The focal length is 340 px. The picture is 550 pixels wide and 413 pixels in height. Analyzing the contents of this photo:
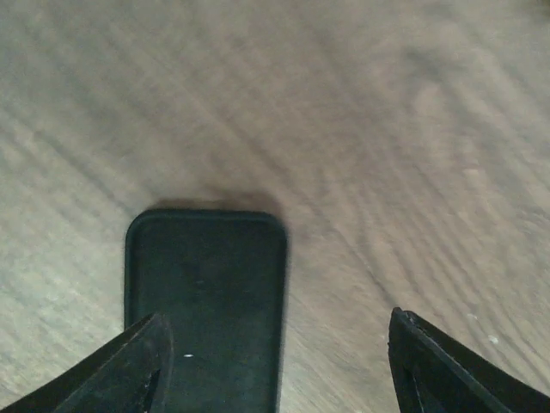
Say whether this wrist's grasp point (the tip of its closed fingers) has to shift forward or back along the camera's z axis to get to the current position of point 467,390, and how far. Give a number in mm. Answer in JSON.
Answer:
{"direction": "back", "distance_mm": 38}

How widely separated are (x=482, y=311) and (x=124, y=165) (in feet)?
0.740

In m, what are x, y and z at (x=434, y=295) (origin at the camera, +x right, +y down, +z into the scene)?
(0.094, 0.052, 0.202)

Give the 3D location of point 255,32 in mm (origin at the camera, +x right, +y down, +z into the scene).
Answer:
(-11, -86, 162)

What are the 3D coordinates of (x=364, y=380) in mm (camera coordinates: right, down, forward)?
(51, 101, 197)

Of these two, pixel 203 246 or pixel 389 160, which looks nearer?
pixel 203 246

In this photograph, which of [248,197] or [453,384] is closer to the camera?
[453,384]

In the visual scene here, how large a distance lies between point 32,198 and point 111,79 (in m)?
0.063

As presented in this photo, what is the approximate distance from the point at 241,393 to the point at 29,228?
5.11 inches

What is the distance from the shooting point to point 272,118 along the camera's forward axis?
169 millimetres

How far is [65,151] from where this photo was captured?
0.149 metres

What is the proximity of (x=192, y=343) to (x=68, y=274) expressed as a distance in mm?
67

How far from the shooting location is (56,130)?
5.80 inches

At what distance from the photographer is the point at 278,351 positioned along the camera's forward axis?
0.586 ft

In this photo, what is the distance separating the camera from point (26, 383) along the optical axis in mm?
155

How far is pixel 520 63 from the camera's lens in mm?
199

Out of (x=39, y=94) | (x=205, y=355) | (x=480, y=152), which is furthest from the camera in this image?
(x=480, y=152)

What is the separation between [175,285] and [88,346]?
5.1 centimetres

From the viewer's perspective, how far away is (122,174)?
15.5cm

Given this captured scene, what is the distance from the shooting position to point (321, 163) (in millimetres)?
177

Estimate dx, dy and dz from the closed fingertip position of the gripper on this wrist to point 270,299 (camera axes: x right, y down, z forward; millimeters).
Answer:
(-5, 11, 75)

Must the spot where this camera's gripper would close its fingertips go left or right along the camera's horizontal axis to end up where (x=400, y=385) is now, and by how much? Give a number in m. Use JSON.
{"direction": "right", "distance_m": 0.031}

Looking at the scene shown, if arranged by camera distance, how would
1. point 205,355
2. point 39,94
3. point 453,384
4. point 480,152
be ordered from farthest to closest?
point 480,152 → point 205,355 → point 39,94 → point 453,384

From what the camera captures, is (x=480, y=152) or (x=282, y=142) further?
(x=480, y=152)

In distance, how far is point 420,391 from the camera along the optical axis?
0.256 ft

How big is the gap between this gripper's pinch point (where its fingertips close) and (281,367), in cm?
10.2

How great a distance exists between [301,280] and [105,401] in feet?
0.419
